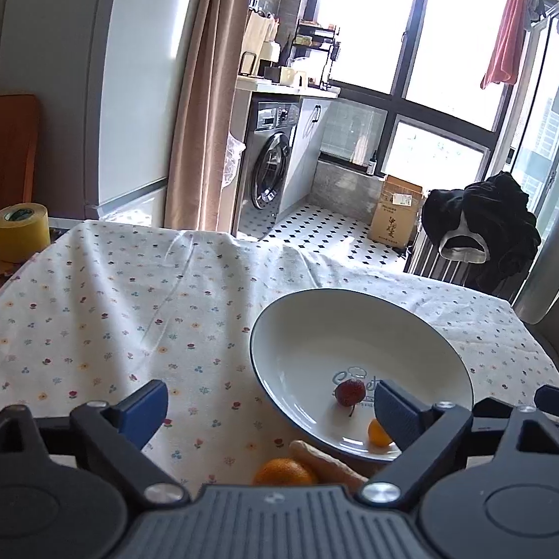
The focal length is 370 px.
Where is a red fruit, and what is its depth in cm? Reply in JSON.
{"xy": [350, 392], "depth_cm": 29.6}
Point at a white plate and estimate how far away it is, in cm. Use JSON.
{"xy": [316, 338], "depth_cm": 36.2}
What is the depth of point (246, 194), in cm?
177.1
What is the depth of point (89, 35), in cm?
66.1
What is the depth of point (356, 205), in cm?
281.9
